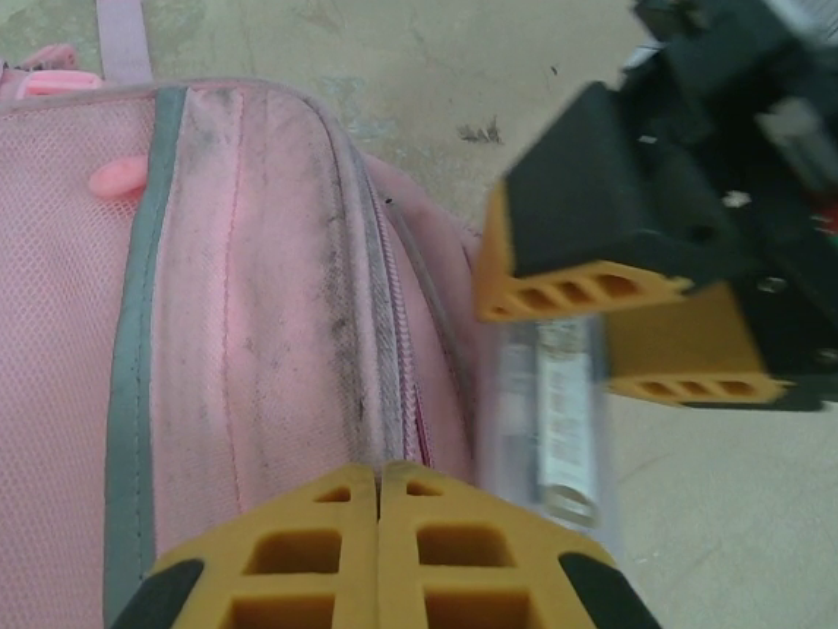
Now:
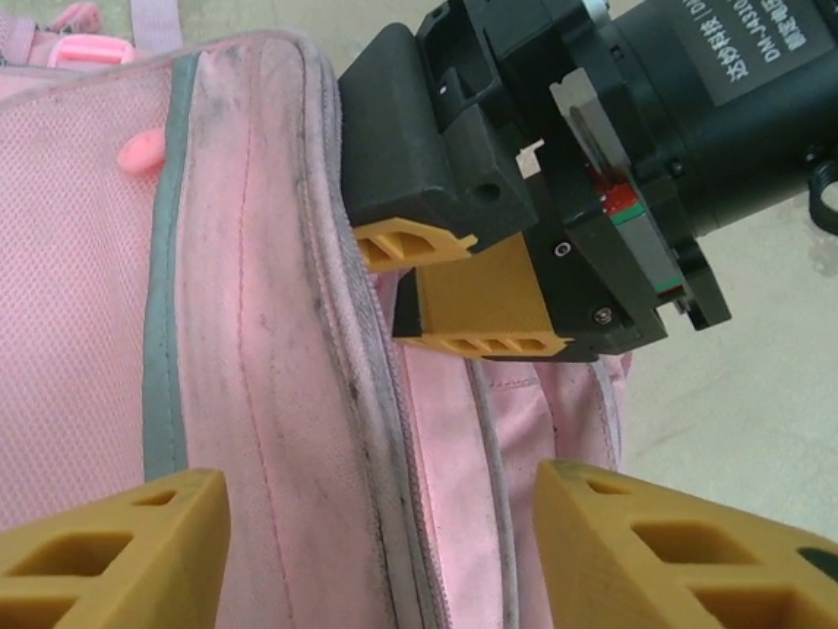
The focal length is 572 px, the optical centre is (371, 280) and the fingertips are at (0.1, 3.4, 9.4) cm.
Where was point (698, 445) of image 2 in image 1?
[679, 470]
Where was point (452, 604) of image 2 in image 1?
out of view
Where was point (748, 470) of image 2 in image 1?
[730, 494]
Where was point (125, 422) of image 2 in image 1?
[84, 454]
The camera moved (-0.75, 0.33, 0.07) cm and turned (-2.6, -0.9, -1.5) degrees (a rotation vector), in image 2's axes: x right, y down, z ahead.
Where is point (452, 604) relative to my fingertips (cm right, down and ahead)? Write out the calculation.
Same point in image 1: out of view, so can't triangulate
Depth by eye: about 17.2 cm
Right of the camera: about 2.5 cm
Down from the camera: about 9.9 cm
Offset = (right, down, depth) - fingertips = (2.5, 9.9, 17.2) - (0.1, 3.4, 9.4) = (2.4, 6.5, 7.8) cm
Between the fingers? no
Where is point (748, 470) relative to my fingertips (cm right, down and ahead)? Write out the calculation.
Same point in image 1: (730, 494)
Lens distortion: small
Corrected for the turn = (730, 494) rotated by (2.6, 0.9, 1.5) degrees = (731, 476)
Disparity in x = 731 - 748 = -17 px
Pixels from centre = 731 - 371 = 360 px
Depth = (focal length * move right - pixels from centre * move ahead) / disparity = (572 * (-0.75) - 360 * 0.07) / (-17) = (-429 - 25.2) / (-17) = -454.2 / (-17) = 26.7 cm
Right of the camera: about 17.8 cm
Down from the camera: about 9.0 cm
Offset = (right, down, depth) - fingertips = (17.8, 9.0, 26.7) - (0.1, 3.4, 9.4) = (17.7, 5.6, 17.3) cm
Between the fingers? no
